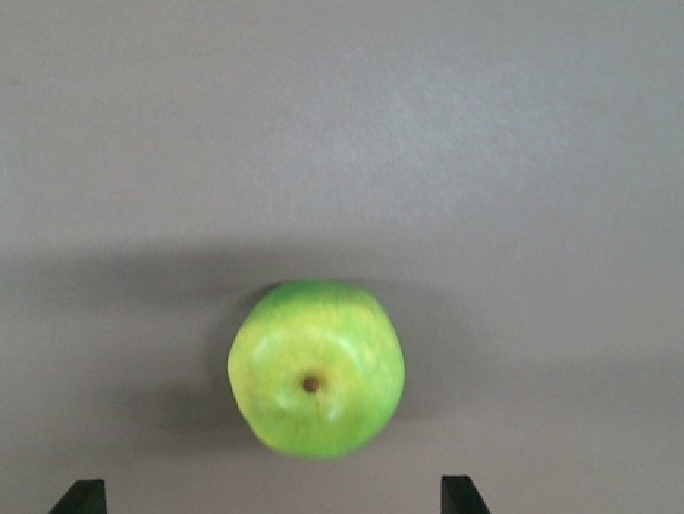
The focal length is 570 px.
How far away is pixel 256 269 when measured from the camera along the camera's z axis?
0.948ft

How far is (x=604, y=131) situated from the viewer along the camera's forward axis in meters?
0.287

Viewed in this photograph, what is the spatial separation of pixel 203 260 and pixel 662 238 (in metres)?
0.232

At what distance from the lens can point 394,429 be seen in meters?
0.298

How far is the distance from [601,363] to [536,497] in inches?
3.13

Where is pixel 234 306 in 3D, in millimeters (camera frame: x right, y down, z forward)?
(-56, 25, 290)

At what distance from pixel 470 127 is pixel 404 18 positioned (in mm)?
61

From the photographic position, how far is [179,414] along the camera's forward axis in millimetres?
295

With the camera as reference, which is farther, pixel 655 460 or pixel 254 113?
pixel 655 460

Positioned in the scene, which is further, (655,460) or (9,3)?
(655,460)

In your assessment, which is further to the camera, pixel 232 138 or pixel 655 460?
pixel 655 460

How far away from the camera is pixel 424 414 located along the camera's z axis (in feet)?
0.977

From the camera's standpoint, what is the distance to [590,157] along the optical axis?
28.8cm

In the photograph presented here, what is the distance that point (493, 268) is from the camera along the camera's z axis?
292mm

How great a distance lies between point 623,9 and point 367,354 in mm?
207

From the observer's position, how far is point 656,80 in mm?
285

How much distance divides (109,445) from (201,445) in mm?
50

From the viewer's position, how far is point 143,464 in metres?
0.296

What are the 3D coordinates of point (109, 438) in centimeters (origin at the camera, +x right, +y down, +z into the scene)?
(-12.5, 9.8, 29.5)

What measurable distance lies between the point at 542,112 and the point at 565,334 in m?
0.112

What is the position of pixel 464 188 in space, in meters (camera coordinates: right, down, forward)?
(0.061, -0.034, 0.288)
